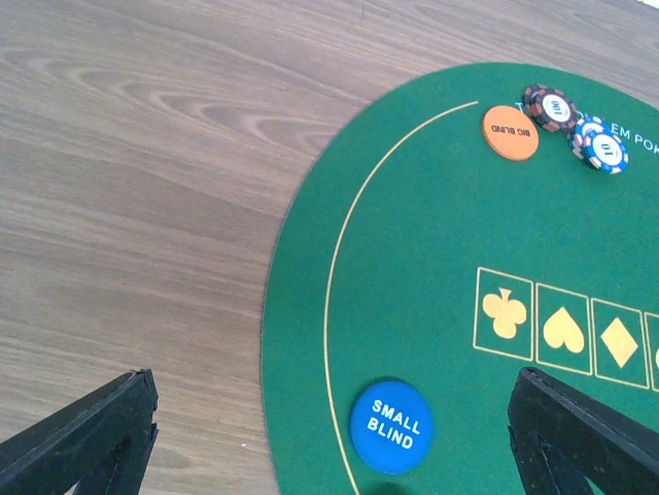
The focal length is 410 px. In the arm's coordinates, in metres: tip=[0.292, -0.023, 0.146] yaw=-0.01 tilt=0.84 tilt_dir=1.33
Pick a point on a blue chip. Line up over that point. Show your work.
Blue chip: pixel (392, 417)
Spot straight below the gripper: (270, 403)
Error right in the picture: about 0.068 m
Error up in the picture: about -0.007 m
Picture right, in the arm's axes = (cos(yaw), sin(yaw)) = (cos(-0.01), sin(-0.01)) = (1.000, -0.010)
Picture up, in the arm's axes = (-sin(yaw), cos(yaw)) = (0.010, 1.000)
Move = error right * picture right + error up * picture up = 0.068 * (1.000, -0.010) + (-0.007) * (0.010, 1.000) = (0.068, -0.008) m
Goal = tip + move = (0.292, -0.023) + (0.068, -0.008) = (0.360, -0.031) m
Distance to move = sqrt(0.068^2 + (-0.008)^2) = 0.068 m
Already lined up (within 0.02 m)? 0.068 >= 0.02, so no
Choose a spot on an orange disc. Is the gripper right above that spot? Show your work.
Orange disc: pixel (511, 133)
Spot straight below the gripper: (270, 403)
Error right in the picture: about 0.181 m
Error up in the picture: about 0.199 m
Picture right, in the arm's axes = (cos(yaw), sin(yaw)) = (cos(-0.01), sin(-0.01)) = (1.000, -0.010)
Picture up, in the arm's axes = (-sin(yaw), cos(yaw)) = (0.010, 1.000)
Move = error right * picture right + error up * picture up = 0.181 * (1.000, -0.010) + 0.199 * (0.010, 1.000) = (0.183, 0.197) m
Goal = tip + move = (0.292, -0.023) + (0.183, 0.197) = (0.475, 0.174) m
Distance to move = sqrt(0.183^2 + 0.197^2) = 0.269 m
Lined up (within 0.02 m)? 0.269 >= 0.02, so no
